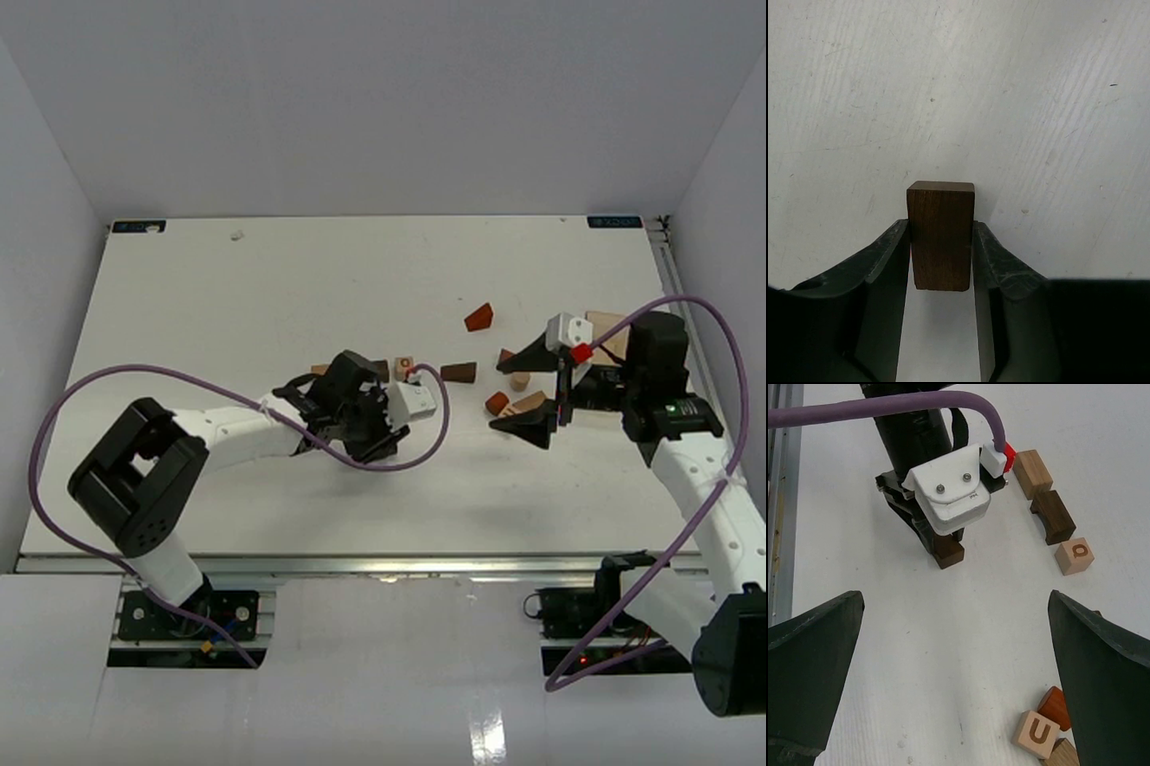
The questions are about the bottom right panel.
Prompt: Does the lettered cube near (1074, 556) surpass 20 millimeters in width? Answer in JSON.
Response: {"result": true}

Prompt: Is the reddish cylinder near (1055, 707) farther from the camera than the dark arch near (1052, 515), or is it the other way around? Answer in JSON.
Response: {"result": "dark arch"}

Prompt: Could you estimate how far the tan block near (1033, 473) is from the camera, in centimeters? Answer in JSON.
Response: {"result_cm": 43.5}

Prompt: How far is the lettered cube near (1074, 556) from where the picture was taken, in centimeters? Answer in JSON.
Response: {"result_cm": 38.0}

